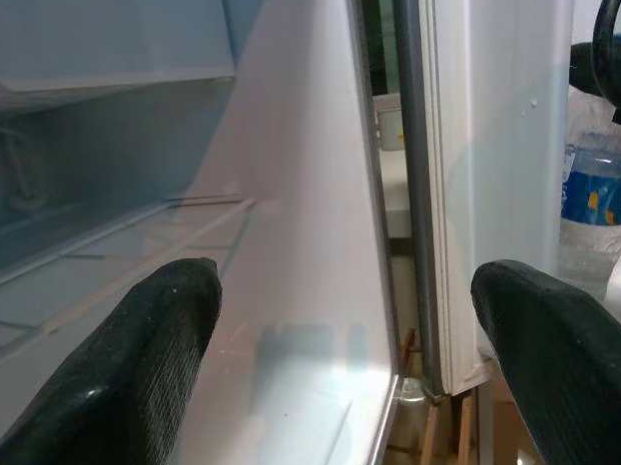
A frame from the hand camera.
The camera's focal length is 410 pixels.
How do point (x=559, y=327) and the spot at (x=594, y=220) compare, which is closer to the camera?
Point (x=559, y=327)
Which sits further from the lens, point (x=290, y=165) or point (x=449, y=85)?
Point (x=290, y=165)
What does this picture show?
It shows two dark gripper fingers in front of an open, mostly empty white fridge, with a clear plastic item with a blue label at the right edge.
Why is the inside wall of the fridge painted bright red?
It isn't red; it's white.
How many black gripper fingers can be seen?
There are two black gripper fingers.
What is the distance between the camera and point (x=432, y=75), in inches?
10.8 inches
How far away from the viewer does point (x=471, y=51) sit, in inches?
10.4 inches
